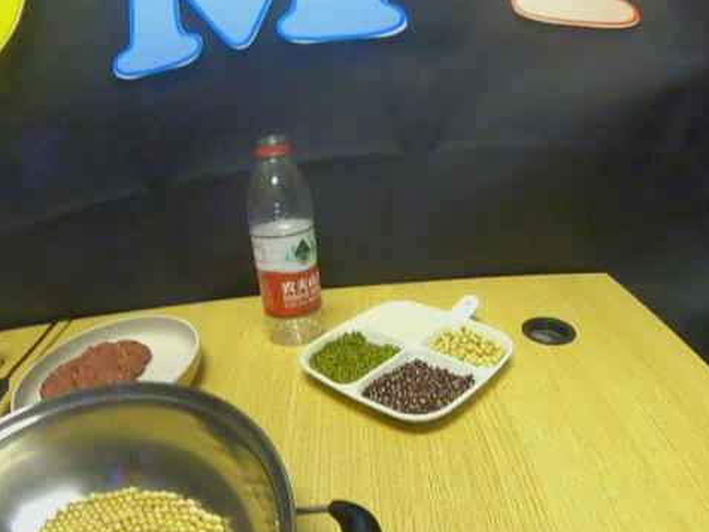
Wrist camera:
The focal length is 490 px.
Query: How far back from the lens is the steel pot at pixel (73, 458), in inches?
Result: ~10.6 inches
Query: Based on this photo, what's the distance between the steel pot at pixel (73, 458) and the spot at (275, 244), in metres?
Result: ~0.272 metres
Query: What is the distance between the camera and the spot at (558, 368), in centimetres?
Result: ~38.9 centimetres
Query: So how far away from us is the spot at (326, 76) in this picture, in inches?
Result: ~20.9 inches
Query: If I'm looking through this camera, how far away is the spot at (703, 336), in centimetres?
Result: ~57.4 centimetres
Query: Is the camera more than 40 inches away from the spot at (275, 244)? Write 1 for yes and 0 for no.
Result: 0
